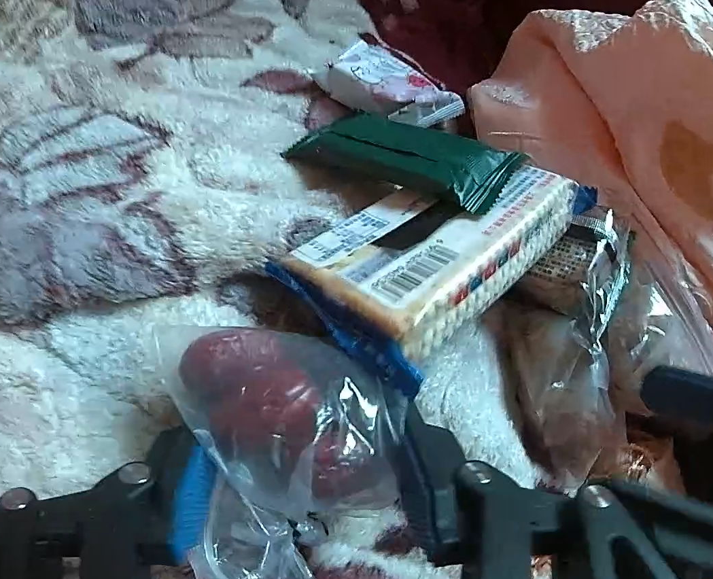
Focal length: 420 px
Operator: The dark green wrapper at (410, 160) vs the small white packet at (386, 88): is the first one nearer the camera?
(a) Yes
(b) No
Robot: a
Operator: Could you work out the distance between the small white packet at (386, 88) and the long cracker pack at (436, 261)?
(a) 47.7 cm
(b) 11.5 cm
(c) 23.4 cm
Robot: b
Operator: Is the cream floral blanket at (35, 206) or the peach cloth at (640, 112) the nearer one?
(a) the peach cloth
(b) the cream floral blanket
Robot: b
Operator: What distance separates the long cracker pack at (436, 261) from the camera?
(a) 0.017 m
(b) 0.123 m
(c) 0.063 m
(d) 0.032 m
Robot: b
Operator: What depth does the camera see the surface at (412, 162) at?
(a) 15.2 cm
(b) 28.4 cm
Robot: a
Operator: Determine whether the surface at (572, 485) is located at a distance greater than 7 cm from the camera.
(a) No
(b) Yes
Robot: b
